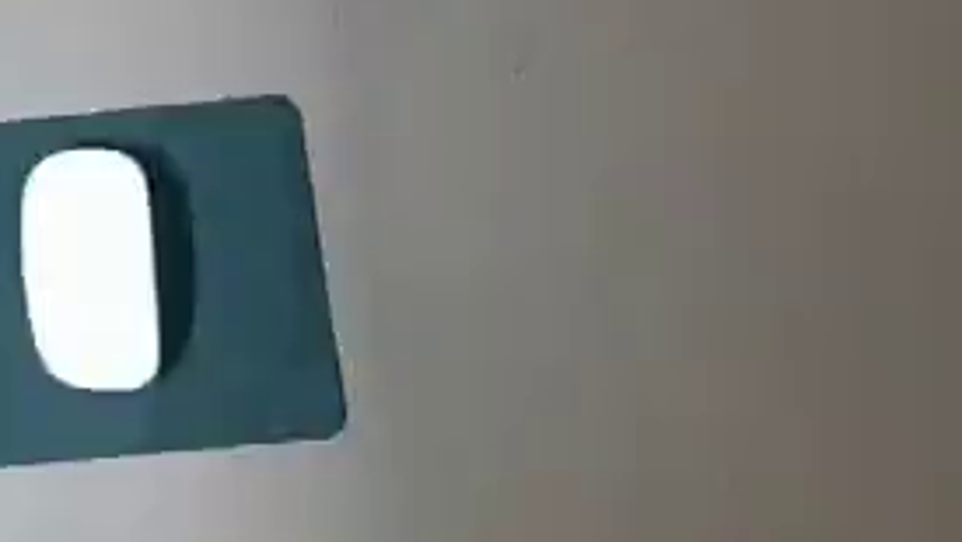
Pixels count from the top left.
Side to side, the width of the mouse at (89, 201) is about 6.2 centimetres.
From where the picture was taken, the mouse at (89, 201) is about 61.1 centimetres away.
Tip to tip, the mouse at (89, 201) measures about 11.2 centimetres.
